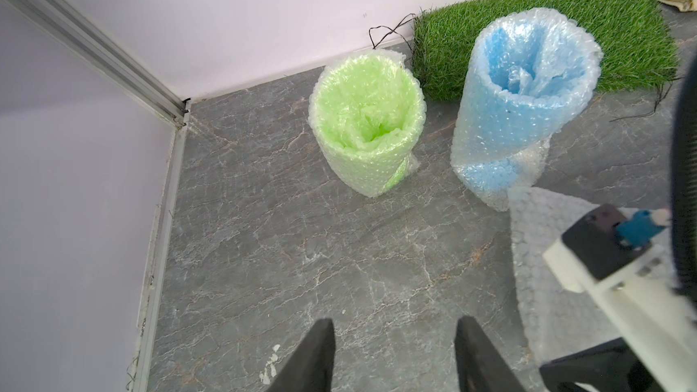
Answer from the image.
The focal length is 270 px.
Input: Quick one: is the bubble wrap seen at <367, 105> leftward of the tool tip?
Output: yes
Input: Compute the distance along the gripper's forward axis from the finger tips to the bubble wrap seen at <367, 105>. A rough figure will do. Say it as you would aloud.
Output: nineteen centimetres
